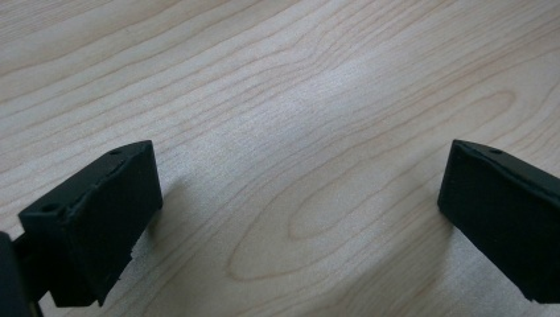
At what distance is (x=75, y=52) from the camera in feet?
0.389

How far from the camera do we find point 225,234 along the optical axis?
0.300 feet

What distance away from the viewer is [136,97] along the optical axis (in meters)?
0.110

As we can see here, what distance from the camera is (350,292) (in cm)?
8.5

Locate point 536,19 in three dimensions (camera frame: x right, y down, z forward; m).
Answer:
(0.116, -0.063, 0.129)

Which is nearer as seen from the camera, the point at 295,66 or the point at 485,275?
the point at 485,275

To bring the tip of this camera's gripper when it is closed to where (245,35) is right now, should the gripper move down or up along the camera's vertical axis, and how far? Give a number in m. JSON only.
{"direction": "up", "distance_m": 0.055}

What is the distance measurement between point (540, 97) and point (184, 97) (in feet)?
0.460

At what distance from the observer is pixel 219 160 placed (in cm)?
10.1

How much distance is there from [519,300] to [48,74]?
183 mm

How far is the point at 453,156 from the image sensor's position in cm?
7.9

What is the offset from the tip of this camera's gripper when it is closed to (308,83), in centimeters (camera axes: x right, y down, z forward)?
(0.1, -3.2, 0.2)

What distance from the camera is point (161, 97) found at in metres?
0.110

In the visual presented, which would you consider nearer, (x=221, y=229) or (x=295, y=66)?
(x=221, y=229)

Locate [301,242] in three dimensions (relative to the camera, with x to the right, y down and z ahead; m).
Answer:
(0.007, 0.026, 0.091)

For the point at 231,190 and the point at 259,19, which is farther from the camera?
the point at 259,19

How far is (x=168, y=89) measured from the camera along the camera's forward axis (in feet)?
0.367

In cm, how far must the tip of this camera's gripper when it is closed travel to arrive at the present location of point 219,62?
5.4

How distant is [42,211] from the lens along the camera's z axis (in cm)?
5.2

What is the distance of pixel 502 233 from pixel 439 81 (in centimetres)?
7.0

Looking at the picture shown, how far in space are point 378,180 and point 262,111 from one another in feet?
0.160

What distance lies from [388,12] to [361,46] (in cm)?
2.5

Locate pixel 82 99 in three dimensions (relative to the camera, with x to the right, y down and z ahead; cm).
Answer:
(-7.6, -2.3, 11.0)

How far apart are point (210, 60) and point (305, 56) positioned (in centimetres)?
3.9

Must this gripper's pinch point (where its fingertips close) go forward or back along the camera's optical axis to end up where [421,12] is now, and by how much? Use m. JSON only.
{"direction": "forward", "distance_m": 0.018}
